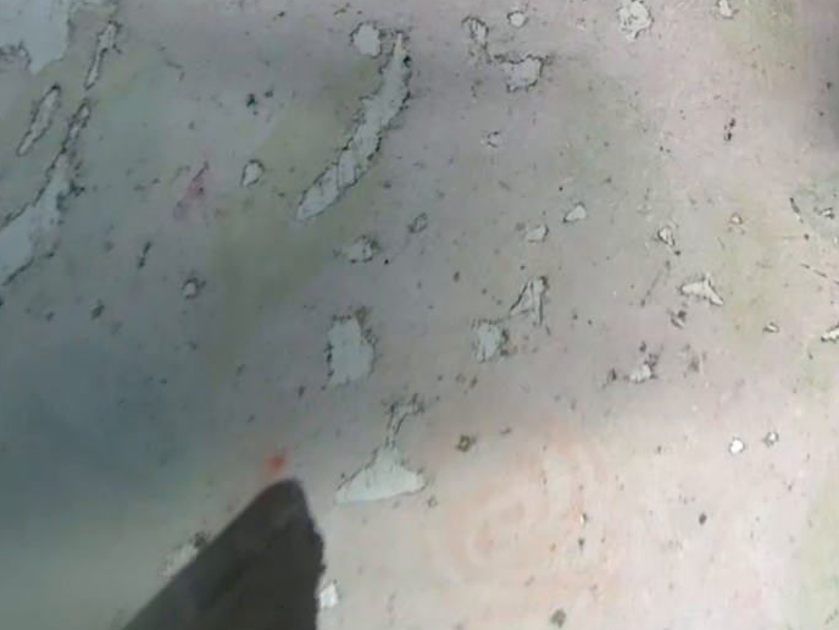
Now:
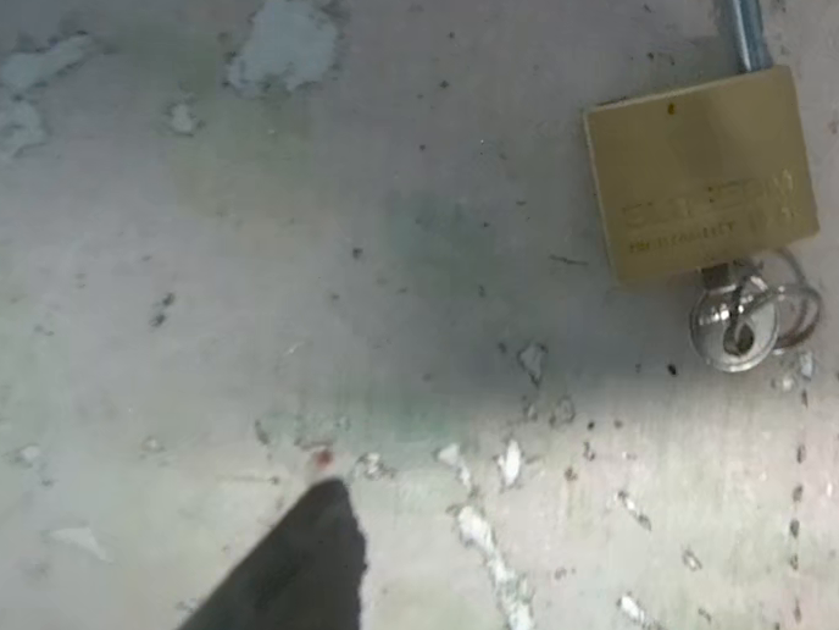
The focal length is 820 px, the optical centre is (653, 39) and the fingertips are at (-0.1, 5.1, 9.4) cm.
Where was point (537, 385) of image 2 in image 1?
out of view
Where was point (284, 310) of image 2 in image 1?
[796, 124]
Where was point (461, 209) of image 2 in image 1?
out of view
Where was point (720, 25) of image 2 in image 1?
out of view
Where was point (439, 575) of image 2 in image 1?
out of view
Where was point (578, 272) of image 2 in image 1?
out of view
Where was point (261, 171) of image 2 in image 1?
[771, 37]
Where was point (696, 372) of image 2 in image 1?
out of view
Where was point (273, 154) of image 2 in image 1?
[776, 27]
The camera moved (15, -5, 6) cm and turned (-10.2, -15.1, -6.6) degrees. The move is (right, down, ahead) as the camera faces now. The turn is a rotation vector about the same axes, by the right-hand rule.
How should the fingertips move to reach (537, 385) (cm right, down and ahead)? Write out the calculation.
Match in image 1: out of view, so can't triangulate
Depth ≈ 13.9 cm
Right of the camera ≈ -1.9 cm
Down from the camera ≈ 5.4 cm
From the fingertips = (right, down, depth) - fingertips = (-1.9, 5.4, 13.9) - (-0.1, 5.1, 9.4) = (-1.8, 0.3, 4.5) cm
Between the fingers? no
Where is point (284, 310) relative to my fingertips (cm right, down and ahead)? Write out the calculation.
Match in image 1: (796, 124)
Lens distortion: small
Corrected for the turn = (796, 124) rotated by (10.2, 15.1, 6.6) degrees = (1031, 8)
Disparity in x = 1031 - 284 = 747 px
Pixels from centre = 1031 - 653 = 378 px
Depth = (focal length * move right - pixels from centre * move ahead) / disparity = (820 * 15 - 378 * 6) / 747 = (12300 - 2268) / 747 = 10032 / 747 = 13.4 cm
Right of the camera ≈ -6.0 cm
Down from the camera ≈ 4.1 cm
From the fingertips = (right, down, depth) - fingertips = (-6.0, 4.1, 13.4) - (-0.1, 5.1, 9.4) = (-5.9, -1.0, 4.0) cm
Between the fingers? no
